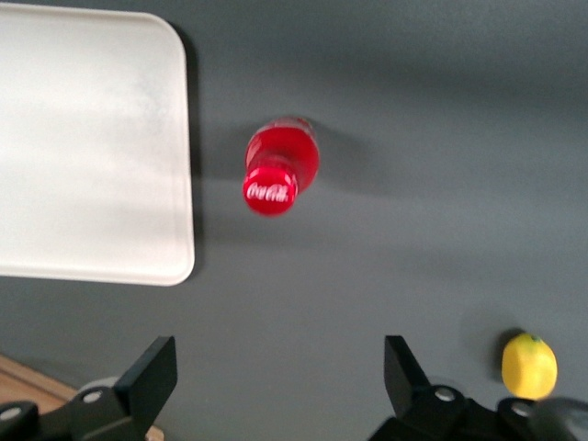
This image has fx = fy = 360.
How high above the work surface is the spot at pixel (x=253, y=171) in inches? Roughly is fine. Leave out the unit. 7
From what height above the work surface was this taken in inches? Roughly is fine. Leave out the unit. 14
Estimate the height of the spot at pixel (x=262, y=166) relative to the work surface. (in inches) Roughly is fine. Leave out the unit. 7
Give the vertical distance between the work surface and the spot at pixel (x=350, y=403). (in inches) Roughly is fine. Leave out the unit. 0
